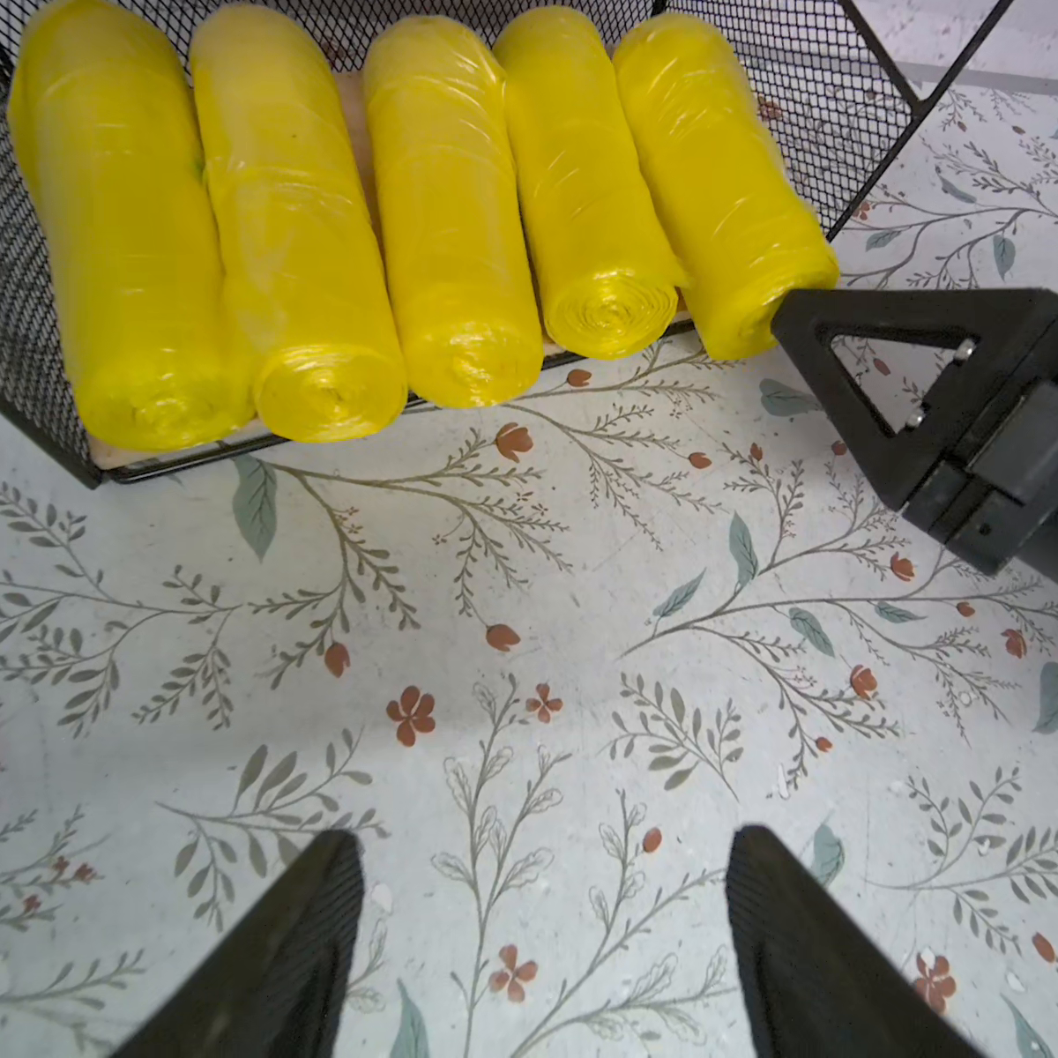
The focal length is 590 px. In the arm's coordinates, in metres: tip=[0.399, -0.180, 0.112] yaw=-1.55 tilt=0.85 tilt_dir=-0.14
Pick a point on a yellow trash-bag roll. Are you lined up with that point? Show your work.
Yellow trash-bag roll: at (102, 104)
Spot straight below the gripper: (501, 815)
Offset right in the picture ~ -0.133 m
Offset up in the picture ~ 0.192 m
Picture right, in the arm's axes = (cos(yaw), sin(yaw)) = (cos(-1.55), sin(-1.55)) = (0.021, -1.000)
Picture up, in the arm's axes = (-sin(yaw), cos(yaw)) = (1.000, 0.021)
Move = offset right * picture right + offset up * picture up = -0.133 * (0.021, -1.000) + 0.192 * (1.000, 0.021) = (0.189, 0.137) m
Target = tip + move = (0.399, -0.180) + (0.189, 0.137) = (0.588, -0.043) m
Length of the move = sqrt(0.189**2 + 0.137**2) = 0.233 m
Lined up (within 0.02 m)? 0.233 >= 0.02, so no
